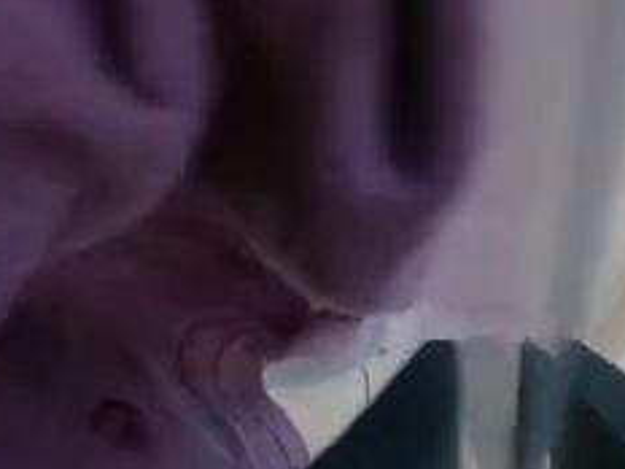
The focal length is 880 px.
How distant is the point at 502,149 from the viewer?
0.14m

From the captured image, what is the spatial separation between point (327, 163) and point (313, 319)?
32 mm

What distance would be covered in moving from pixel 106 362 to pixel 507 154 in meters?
0.07

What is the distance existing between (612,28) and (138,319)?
8.8 centimetres

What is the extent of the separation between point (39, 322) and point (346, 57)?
6.5 centimetres

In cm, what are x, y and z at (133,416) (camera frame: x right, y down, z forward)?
(-2.8, 2.9, 14.6)

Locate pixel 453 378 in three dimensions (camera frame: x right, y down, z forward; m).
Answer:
(0.015, 0.015, 0.093)

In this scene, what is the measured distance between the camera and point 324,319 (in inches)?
5.82

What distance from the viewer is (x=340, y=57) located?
12.2 centimetres

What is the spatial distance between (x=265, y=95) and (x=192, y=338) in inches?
1.72

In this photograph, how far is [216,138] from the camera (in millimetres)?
133

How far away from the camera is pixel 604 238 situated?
0.16 metres

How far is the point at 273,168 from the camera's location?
133 millimetres

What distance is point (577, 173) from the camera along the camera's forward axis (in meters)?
0.15

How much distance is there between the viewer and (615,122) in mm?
142

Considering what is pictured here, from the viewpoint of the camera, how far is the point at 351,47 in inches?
4.79

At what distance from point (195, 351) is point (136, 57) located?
52 millimetres

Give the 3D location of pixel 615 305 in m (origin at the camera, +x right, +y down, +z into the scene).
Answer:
(0.061, 0.014, 0.170)
